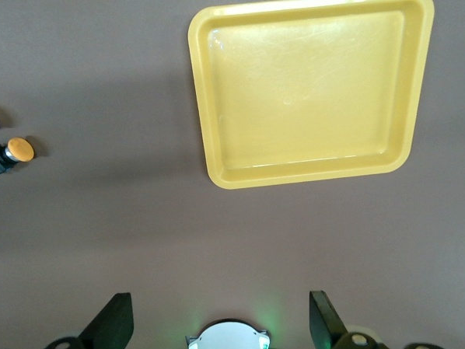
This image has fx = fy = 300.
Compared with the fingertips, the yellow tray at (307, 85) sits off to the side by 0.114 m to the right.
In the wrist camera image, the vertical offset of the yellow tray from the gripper's pointing line is 0.179 m up.
In the pointing direction, the distance still to close between the jaws and the yellow tray is 0.314 m.
